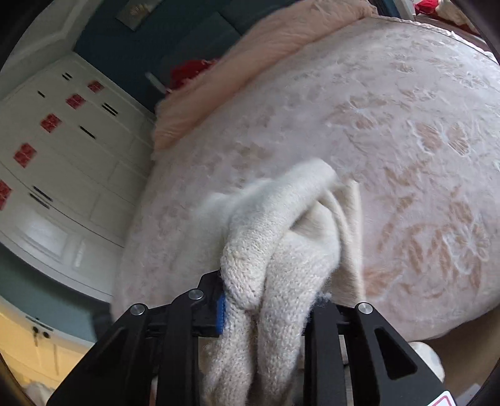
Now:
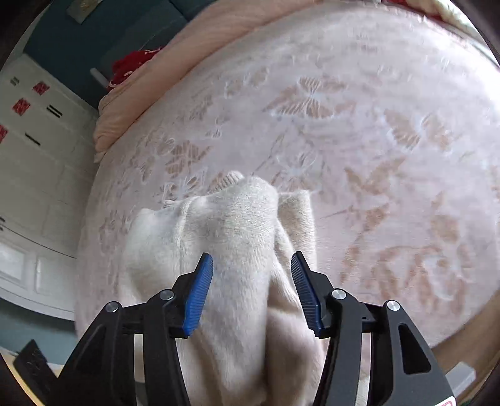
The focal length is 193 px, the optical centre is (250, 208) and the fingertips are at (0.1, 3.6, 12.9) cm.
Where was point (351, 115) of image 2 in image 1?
[390, 127]
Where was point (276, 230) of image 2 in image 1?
[333, 205]
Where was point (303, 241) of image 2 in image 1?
[353, 215]
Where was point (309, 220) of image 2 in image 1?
[357, 202]
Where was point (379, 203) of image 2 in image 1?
[409, 192]
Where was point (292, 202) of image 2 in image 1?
[344, 189]
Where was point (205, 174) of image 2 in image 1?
[272, 170]
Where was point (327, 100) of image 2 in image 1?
[371, 114]
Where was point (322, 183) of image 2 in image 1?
[367, 178]
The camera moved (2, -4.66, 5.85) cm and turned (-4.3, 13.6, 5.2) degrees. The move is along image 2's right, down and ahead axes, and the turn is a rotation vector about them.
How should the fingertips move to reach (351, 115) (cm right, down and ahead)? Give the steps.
Same point in image 1: (390, 127)
Lens distortion: too large to triangulate
Depth by eye ≈ 22.0 cm
Right of the camera ≈ 14.2 cm
Down from the camera ≈ -13.0 cm
From the fingertips = (right, down, depth) - fingertips = (14.2, -13.0, 22.0) - (0.1, 3.6, 12.9) = (14.1, -16.6, 9.1) cm
Between the fingers? no
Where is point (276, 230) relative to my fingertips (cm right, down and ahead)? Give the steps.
Same point in image 1: (333, 205)
Lens distortion: small
Corrected for the turn = (333, 205) rotated by (4.3, -13.6, -5.2) degrees = (282, 186)
Disparity in y = 186 - 230 = -44 px
Pixels from centre = 186 - 208 = -22 px
Depth = (focal length × move down - pixels from centre × move ahead) / disparity = (193 × (-4.66) - (-22) × 5.85) / (-44) = (-899.38 - (-128.7)) / (-44) = -770.68 / (-44) = 17.5 cm
Right of the camera = (x - centre x) × depth / focal length = (276 - 250) × 17.5 / 193 = 2.4 cm
Down from the camera = (y - centre y) × depth / focal length = (230 - 208) × 17.5 / 193 = 2.0 cm
From the fingertips = (right, down, depth) - fingertips = (2.4, 2.0, 17.5) - (0.1, 3.6, 12.9) = (2.3, -1.6, 4.6) cm
Between the fingers? no
